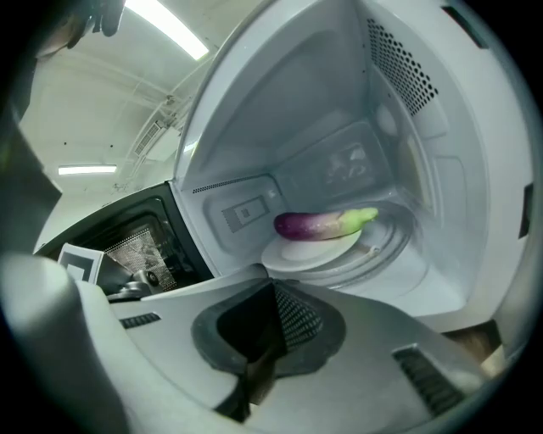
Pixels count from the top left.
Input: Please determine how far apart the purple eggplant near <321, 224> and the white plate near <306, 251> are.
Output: around 38 mm
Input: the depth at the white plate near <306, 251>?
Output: around 154 mm
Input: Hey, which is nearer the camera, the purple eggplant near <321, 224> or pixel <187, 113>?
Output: the purple eggplant near <321, 224>
